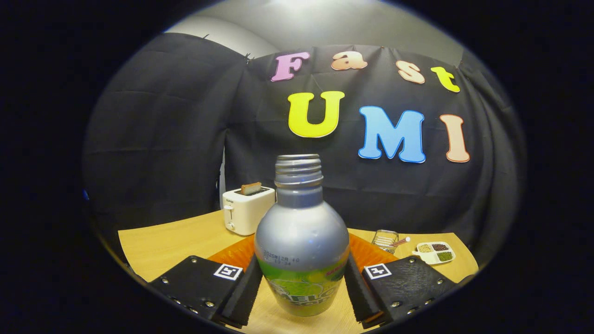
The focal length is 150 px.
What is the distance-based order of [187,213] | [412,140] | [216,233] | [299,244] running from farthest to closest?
[187,213], [412,140], [216,233], [299,244]

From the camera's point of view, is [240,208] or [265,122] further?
[265,122]

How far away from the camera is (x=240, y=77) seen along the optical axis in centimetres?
94.9

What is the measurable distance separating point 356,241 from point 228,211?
44.6cm

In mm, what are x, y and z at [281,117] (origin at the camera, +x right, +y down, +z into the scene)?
(-102, -364, 808)

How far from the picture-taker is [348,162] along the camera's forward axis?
67.9 centimetres

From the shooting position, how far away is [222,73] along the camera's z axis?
0.799 m

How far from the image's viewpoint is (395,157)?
1.933 ft

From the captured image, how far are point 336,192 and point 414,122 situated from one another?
55.7cm

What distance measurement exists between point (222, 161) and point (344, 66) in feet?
3.642

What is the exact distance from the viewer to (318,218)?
84 mm

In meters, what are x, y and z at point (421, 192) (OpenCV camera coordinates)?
(0.565, 0.103, 0.540)

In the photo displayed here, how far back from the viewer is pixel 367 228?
0.651m

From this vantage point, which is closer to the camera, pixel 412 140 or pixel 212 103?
pixel 412 140

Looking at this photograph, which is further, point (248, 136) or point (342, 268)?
point (248, 136)

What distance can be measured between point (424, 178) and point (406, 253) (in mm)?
403

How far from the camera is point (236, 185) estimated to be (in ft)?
3.211

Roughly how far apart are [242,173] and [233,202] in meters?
0.536

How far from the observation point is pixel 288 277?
0.073 metres

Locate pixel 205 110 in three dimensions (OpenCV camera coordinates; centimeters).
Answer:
(-64.3, -49.0, 81.2)

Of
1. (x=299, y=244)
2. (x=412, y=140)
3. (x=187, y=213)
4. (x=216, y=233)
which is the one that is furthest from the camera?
(x=187, y=213)

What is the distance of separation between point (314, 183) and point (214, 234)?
0.505 metres

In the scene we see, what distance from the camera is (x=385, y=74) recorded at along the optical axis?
552mm
